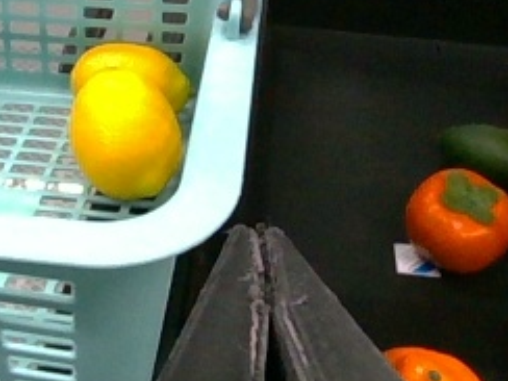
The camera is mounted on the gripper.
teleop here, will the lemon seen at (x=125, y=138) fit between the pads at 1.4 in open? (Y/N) N
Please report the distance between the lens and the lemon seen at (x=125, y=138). 46.5 cm
